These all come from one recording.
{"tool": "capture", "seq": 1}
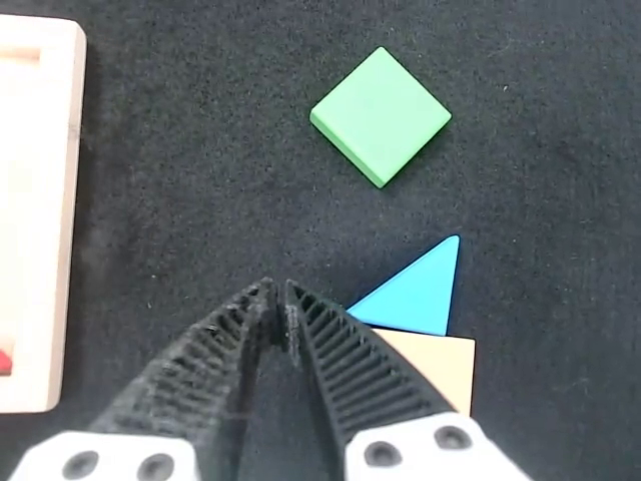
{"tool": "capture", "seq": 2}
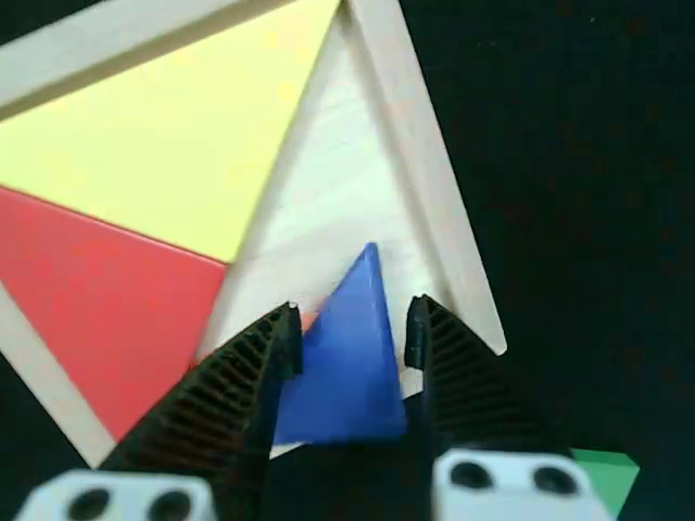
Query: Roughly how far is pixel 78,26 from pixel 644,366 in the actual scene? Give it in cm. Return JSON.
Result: {"result_cm": 19.5}
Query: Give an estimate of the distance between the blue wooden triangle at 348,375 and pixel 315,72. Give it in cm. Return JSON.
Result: {"result_cm": 8.2}
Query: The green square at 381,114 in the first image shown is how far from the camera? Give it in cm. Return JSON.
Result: {"result_cm": 15.7}
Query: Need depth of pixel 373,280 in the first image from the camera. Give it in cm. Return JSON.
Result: {"result_cm": 15.7}
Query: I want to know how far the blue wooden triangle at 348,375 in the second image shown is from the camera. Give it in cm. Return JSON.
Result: {"result_cm": 14.0}
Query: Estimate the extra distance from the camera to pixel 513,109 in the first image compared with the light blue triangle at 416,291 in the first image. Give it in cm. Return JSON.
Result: {"result_cm": 2.3}
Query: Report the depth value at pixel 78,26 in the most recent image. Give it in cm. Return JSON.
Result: {"result_cm": 11.1}
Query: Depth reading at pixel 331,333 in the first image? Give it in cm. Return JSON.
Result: {"result_cm": 11.1}
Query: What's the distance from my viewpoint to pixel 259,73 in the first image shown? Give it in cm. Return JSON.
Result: {"result_cm": 16.4}
